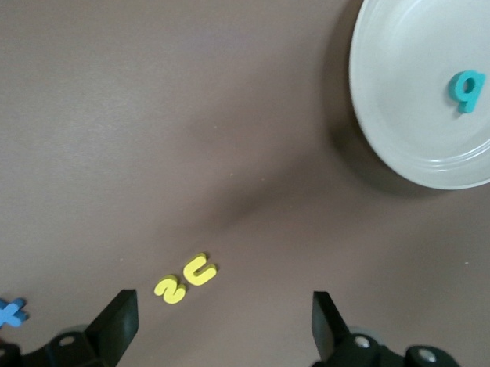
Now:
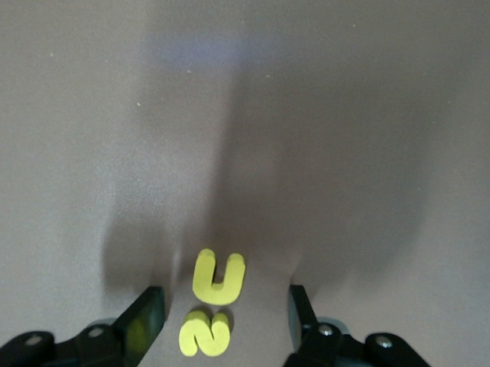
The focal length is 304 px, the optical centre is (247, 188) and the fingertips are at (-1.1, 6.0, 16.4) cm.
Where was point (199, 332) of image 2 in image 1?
[170, 287]
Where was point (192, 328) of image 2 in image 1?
[168, 283]
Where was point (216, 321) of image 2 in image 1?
[180, 287]
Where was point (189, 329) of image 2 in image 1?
[165, 283]
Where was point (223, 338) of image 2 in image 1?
[180, 295]
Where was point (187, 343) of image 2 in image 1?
[161, 289]
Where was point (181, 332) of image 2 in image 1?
[161, 281]
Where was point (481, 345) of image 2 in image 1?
out of view
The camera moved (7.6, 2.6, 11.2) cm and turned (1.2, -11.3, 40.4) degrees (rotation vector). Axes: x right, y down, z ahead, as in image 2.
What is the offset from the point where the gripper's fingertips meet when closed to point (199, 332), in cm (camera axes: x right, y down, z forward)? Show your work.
In image 1: (170, 287)
Lens distortion: small
Corrected for the turn = (170, 287) rotated by (-1.2, 11.3, -40.4) degrees = (310, 299)
Disparity in x = 310 - 199 = 111 px
Pixels from centre = 310 - 247 = 63 px
Depth = (focal length * move right - pixels from centre * move ahead) / disparity = (304 * 7.6 - 63 * 11.2) / 111 = (2310.4 - 705.6) / 111 = 1604.8 / 111 = 14.5 cm
Right of the camera = (x - centre x) * depth / focal length = (199 - 247) * 14.5 / 304 = -2.3 cm
Down from the camera = (y - centre y) * depth / focal length = (332 - 188) * 14.5 / 304 = 6.9 cm
From the fingertips = (right, down, depth) - fingertips = (-2.3, 6.9, 14.5) - (-1.1, 6.0, 16.4) = (-1.2, 0.9, -1.9) cm
Would the fingertips close on that exact spot? yes
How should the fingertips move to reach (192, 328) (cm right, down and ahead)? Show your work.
In image 1: (168, 283)
Lens distortion: small
Corrected for the turn = (168, 283) rotated by (-1.2, 11.3, -40.4) degrees = (306, 297)
Disparity in x = 306 - 192 = 114 px
Pixels from centre = 306 - 247 = 59 px
Depth = (focal length * move right - pixels from centre * move ahead) / disparity = (304 * 7.6 - 59 * 11.2) / 114 = (2310.4 - 660.8) / 114 = 1649.6 / 114 = 14.5 cm
Right of the camera = (x - centre x) * depth / focal length = (192 - 247) * 14.5 / 304 = -2.6 cm
Down from the camera = (y - centre y) * depth / focal length = (328 - 188) * 14.5 / 304 = 6.7 cm
From the fingertips = (right, down, depth) - fingertips = (-2.6, 6.7, 14.5) - (-1.1, 6.0, 16.4) = (-1.5, 0.7, -1.9) cm
Would the fingertips close on that exact spot? yes
